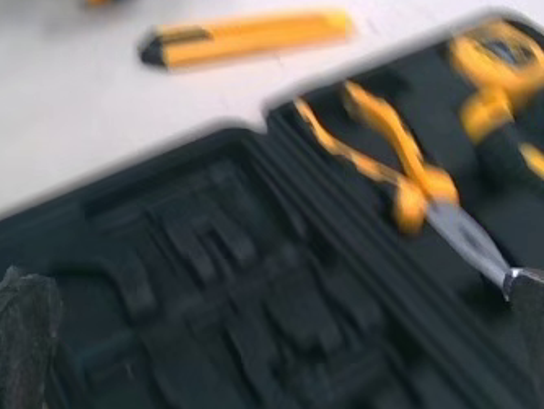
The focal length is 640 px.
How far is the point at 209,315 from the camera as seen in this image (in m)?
0.282

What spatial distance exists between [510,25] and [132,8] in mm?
259

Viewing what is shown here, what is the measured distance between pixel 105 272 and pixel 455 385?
160 millimetres

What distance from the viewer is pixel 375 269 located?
0.930ft

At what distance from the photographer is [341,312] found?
280mm

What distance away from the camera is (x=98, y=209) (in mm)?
320

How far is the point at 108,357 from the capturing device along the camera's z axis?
0.270 metres

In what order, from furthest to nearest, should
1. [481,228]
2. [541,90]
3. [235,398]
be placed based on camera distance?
[541,90] → [481,228] → [235,398]

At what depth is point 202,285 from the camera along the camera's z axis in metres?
0.291

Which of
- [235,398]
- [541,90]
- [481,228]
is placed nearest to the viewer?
[235,398]

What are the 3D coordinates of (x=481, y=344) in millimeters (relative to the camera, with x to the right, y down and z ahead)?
(85, 57, 260)

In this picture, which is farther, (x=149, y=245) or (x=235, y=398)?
(x=149, y=245)

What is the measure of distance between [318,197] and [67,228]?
0.123 meters

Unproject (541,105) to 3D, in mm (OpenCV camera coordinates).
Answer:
(148, -54, 359)

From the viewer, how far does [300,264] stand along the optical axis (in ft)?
0.968

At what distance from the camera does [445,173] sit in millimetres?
331

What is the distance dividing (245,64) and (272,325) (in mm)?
208

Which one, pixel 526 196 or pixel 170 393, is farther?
pixel 526 196

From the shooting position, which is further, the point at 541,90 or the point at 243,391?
the point at 541,90

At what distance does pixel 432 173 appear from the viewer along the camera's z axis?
0.318 meters

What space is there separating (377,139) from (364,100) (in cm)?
2.5

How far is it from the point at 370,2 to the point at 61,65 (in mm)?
224

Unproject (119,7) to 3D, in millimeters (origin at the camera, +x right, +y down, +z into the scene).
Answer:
(-112, -144, 470)
